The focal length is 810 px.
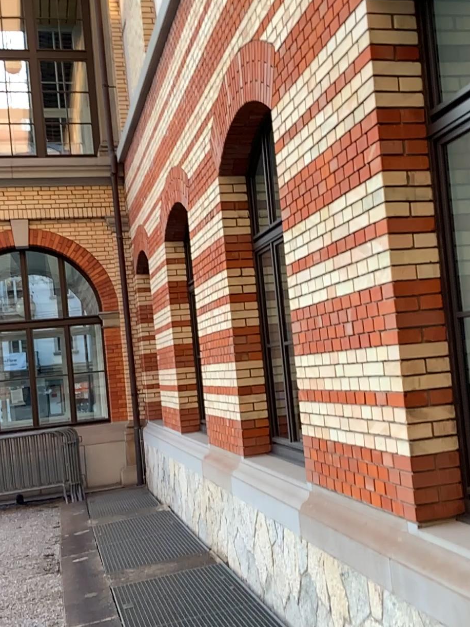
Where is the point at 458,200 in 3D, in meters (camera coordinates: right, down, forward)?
(1.04, -0.53, 3.75)

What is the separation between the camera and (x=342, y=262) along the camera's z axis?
4.14 meters

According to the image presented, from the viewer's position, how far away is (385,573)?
3632 mm

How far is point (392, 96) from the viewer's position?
364cm

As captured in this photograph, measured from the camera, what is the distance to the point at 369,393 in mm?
3861

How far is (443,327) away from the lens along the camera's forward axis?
362cm

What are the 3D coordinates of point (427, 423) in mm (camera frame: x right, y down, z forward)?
(844, 484, 3528)

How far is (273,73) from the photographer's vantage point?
4828mm

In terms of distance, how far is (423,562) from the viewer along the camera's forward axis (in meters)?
3.30

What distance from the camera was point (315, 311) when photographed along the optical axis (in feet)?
14.9

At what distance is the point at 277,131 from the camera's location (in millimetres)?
4933
